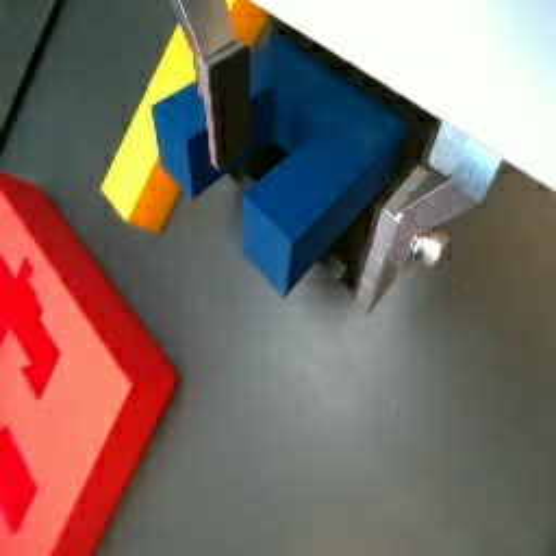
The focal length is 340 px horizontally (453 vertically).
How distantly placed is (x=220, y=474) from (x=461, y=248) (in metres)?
0.200

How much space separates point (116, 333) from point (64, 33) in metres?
0.279

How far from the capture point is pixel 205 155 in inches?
7.16

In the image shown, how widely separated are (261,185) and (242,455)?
15.5 cm

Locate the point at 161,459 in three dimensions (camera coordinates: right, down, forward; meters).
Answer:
(-0.087, 0.107, 0.269)

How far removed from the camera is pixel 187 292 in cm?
27.4

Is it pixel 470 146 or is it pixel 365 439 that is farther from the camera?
pixel 365 439

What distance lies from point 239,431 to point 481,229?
0.613ft

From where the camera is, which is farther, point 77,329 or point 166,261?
point 166,261

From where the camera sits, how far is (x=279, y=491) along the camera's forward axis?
0.232 metres

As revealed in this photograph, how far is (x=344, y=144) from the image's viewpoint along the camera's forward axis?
0.178 metres

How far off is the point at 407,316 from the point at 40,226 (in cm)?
29.9

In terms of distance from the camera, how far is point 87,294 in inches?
10.39

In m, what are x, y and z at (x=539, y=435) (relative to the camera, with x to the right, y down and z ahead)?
(0.145, 0.063, 0.182)

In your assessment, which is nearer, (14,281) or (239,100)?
(239,100)

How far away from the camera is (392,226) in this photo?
4.38 inches

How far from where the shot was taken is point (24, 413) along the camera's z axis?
255 millimetres

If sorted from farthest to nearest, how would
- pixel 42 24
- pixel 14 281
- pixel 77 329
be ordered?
pixel 42 24, pixel 14 281, pixel 77 329

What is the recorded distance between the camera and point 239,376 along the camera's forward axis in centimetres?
25.0

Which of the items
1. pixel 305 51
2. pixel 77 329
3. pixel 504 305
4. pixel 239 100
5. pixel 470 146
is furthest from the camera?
pixel 77 329

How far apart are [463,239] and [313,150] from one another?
10.4 centimetres

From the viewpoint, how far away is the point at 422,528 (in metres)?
0.198

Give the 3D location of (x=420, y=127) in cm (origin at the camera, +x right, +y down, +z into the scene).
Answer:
(8.3, -6.4, 18.9)
